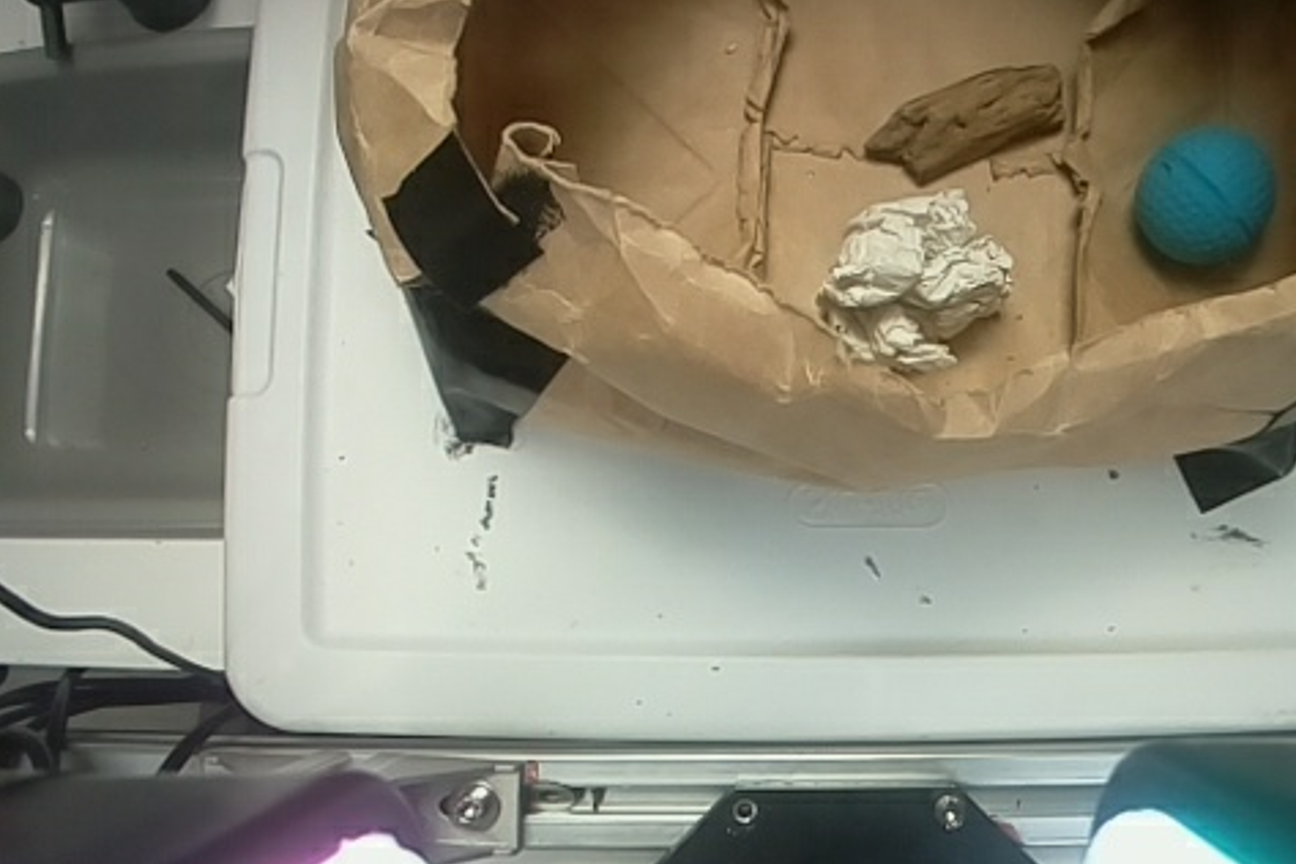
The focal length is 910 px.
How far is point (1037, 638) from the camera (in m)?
0.281
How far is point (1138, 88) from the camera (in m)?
0.287
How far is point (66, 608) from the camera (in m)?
0.294
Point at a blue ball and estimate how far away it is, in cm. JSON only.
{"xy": [1201, 198], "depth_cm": 25.7}
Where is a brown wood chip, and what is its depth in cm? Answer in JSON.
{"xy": [972, 113], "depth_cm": 27.7}
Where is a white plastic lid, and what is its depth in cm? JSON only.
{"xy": [854, 594], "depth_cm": 28.3}
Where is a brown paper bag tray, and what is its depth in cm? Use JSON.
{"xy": [720, 359], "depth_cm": 16.4}
